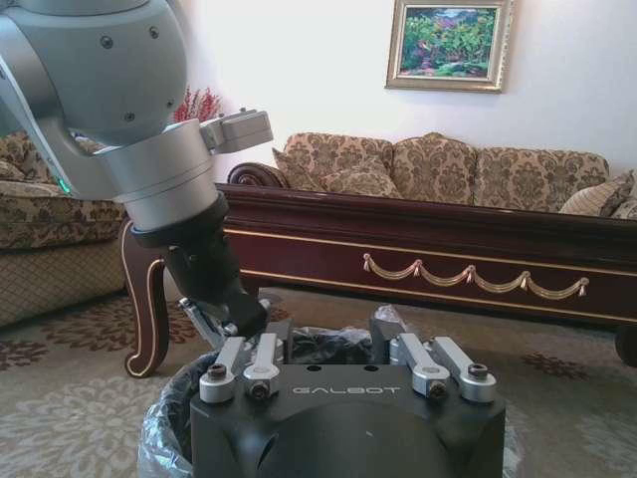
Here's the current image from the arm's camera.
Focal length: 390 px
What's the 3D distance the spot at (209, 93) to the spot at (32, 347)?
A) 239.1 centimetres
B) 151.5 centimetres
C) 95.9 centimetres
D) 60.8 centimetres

A

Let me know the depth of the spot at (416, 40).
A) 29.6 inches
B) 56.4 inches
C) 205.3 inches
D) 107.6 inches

D

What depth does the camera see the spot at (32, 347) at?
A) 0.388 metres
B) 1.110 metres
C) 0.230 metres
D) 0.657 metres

B

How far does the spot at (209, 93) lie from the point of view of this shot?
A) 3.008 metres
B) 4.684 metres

A

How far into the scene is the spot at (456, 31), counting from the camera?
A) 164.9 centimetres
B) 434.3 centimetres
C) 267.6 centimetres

C

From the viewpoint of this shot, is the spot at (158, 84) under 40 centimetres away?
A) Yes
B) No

A

